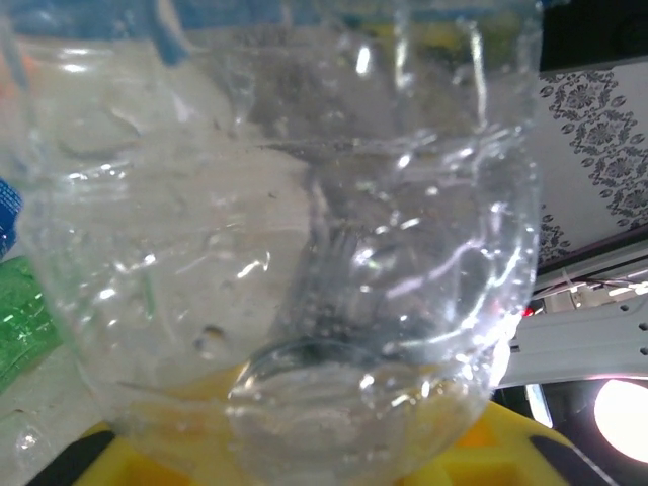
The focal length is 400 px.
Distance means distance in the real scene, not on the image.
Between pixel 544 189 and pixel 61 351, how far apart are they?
23.80 inches

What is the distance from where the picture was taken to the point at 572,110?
48.9cm

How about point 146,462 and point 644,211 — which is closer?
point 146,462

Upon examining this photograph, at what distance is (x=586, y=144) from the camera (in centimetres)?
51.2

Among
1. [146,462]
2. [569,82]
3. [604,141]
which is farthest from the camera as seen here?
[604,141]

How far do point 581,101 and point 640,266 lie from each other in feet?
0.905

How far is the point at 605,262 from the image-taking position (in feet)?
1.930

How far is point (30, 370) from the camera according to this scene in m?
0.265

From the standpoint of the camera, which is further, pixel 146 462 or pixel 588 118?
pixel 588 118

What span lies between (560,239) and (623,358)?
372mm

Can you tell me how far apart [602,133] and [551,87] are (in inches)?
3.73

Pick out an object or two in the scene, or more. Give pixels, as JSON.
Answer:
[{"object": "clear bottle", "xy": [295, 233]}]

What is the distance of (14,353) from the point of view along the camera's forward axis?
9.90 inches

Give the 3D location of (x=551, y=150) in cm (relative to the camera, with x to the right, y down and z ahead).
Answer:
(31.3, -12.8, 52.7)

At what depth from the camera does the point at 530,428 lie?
66mm

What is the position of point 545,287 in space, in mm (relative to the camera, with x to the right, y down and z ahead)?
(371, 66, 643)

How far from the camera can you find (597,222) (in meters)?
0.582

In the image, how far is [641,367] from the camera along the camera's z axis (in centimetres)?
28.5
